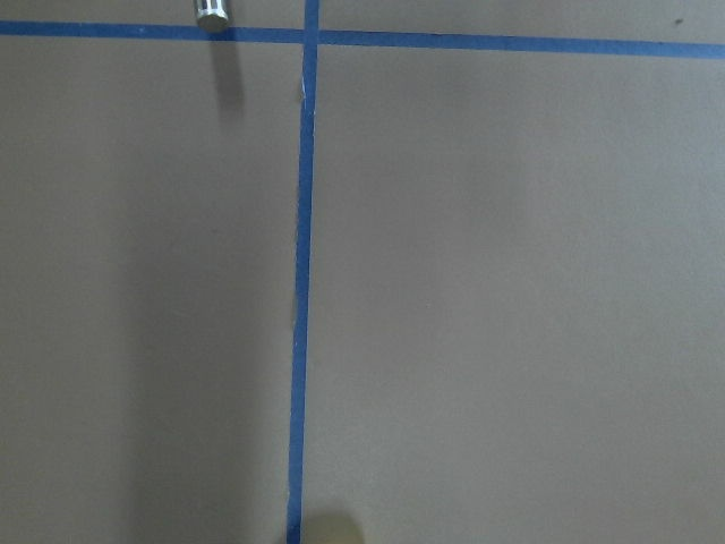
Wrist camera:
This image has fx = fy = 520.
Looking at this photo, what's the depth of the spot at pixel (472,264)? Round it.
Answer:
~37 cm
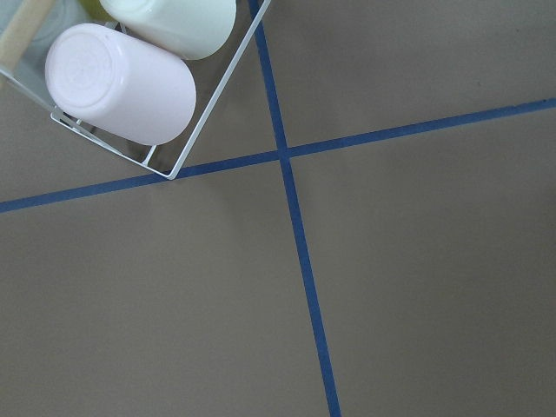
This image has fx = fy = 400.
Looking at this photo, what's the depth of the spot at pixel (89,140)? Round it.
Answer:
~40 cm
